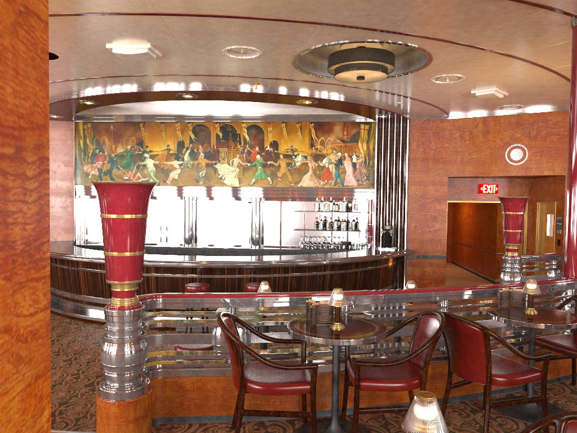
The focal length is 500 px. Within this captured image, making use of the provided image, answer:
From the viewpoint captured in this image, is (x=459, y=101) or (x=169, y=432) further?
(x=459, y=101)

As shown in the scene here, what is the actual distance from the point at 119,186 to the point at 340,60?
11.9 feet

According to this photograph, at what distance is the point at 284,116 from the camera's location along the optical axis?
10.1 metres

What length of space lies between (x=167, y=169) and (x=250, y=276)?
3.98 meters

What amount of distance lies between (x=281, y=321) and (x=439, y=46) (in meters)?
3.59

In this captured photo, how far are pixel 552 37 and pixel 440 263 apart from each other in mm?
5406

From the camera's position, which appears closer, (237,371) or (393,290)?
(237,371)

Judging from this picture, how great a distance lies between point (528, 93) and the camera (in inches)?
298

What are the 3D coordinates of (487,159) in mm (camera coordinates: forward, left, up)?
(9263, -3682, 1189)

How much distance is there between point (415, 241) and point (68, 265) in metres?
6.28

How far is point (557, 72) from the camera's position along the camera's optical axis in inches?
248

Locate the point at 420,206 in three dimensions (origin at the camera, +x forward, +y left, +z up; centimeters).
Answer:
(972, -257, 33)

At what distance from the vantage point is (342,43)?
5.26 meters

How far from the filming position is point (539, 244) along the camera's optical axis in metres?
9.74

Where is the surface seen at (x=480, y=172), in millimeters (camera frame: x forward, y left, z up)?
(9338, -3586, 946)

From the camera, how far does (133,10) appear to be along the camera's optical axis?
14.7 feet

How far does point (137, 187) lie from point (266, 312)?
49.5 inches

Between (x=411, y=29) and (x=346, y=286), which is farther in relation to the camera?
(x=346, y=286)

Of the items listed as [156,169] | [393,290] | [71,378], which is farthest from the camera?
[156,169]

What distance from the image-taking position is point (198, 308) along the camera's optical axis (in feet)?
24.6

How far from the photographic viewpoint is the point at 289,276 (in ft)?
25.2

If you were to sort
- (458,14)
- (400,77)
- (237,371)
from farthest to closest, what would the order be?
(400,77), (458,14), (237,371)

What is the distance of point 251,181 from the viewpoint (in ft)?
33.6
